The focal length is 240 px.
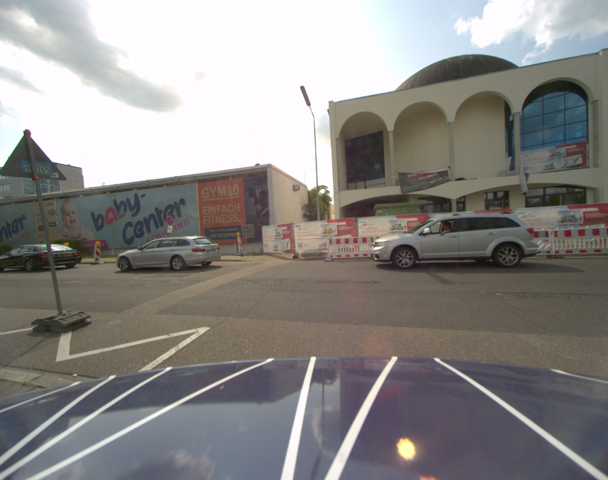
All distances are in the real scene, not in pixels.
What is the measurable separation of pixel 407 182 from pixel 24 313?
20005 millimetres

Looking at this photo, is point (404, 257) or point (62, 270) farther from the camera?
point (62, 270)

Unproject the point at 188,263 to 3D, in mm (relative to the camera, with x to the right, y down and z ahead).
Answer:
(-4693, 943, 10082)

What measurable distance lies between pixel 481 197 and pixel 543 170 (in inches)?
166

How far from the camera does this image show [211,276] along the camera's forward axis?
30.4 ft

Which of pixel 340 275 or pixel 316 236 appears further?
pixel 316 236

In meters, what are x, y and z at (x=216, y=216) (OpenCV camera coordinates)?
(-8.18, -2.18, 23.06)

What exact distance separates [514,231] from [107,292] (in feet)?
41.0

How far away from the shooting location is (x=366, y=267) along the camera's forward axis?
31.2 feet

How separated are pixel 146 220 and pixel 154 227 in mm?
1313

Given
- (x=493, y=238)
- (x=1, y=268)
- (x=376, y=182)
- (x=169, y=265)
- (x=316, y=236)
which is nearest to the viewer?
(x=493, y=238)

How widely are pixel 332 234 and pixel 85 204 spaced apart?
2992 centimetres

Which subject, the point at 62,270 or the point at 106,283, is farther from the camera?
the point at 62,270

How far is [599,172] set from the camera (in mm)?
14743

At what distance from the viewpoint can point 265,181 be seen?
70.1ft

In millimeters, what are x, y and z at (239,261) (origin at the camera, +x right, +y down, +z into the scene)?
(-3777, 1259, 14432)

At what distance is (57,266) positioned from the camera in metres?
13.4

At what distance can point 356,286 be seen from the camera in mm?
6438

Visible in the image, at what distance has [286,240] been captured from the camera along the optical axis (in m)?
13.9

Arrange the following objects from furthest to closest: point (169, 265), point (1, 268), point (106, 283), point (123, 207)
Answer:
point (123, 207), point (1, 268), point (169, 265), point (106, 283)

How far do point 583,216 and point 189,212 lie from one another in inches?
1063

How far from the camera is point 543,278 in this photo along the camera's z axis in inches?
238

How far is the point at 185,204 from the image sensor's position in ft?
78.6
